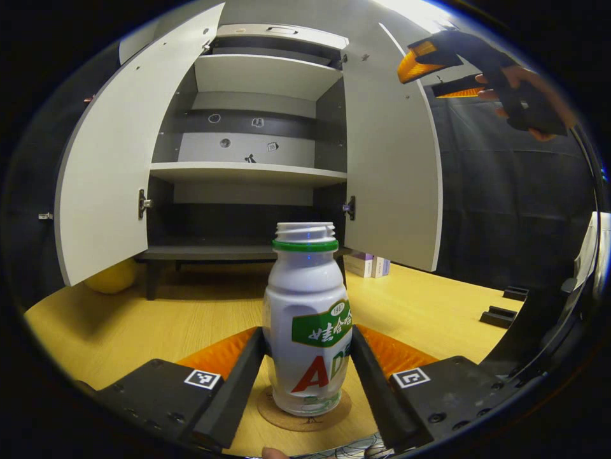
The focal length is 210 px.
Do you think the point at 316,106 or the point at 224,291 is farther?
the point at 316,106

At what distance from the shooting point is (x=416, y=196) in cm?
29.0

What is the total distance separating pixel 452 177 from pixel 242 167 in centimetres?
103.6

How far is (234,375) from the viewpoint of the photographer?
0.072 meters

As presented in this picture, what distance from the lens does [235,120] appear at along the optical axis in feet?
1.899

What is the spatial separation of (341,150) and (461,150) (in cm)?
84.1

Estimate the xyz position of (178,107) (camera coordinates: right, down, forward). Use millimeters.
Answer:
(-359, -395, 391)

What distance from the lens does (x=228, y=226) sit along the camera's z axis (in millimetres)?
606

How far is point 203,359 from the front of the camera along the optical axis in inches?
3.28

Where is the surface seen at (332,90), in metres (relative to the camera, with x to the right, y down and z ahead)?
(0.092, -0.542, 0.544)

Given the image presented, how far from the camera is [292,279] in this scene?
108 mm

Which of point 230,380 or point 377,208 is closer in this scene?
point 230,380

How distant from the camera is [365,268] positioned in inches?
23.38

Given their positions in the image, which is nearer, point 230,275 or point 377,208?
point 377,208

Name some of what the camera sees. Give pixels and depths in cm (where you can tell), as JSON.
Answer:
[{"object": "yellow ball", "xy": [109, 276]}, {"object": "white bottle", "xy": [307, 319], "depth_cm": 10.2}, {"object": "round cork coaster", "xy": [338, 412]}]

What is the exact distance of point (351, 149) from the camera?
1.467 ft

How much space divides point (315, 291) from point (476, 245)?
1163 millimetres

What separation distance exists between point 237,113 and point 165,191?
389 millimetres
